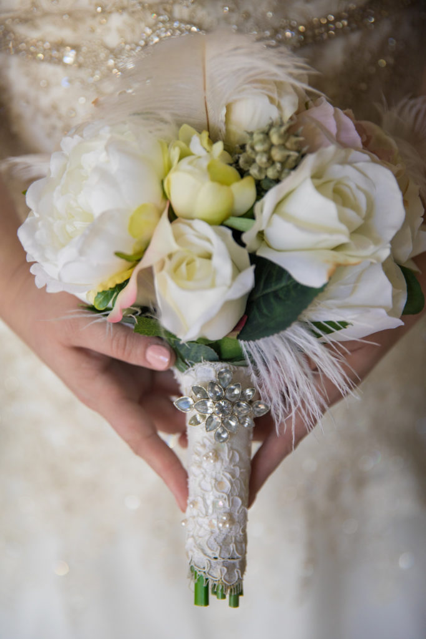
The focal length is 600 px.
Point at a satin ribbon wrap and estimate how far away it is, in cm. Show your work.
Location: (217, 488)
Edge pixels: (212, 364), (225, 590)
Apparent span = sqrt((225 - 212)^2 + (590 - 364)^2) = 226 px
Real span: about 12.6 cm
Depth = focal length * real span / apparent span = 600 * 12.6 / 226 = 33.5 cm
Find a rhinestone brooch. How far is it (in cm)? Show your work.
Location: (222, 405)
Edge pixels: (174, 404), (269, 409)
Apparent span = sqrt((269 - 174)^2 + (409 - 404)^2) = 95 px
Real span: about 5.1 cm
Depth = focal length * real span / apparent span = 600 * 5.1 / 95 = 32.2 cm
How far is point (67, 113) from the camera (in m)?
0.42
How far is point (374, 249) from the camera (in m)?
0.25
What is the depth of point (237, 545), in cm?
33.6
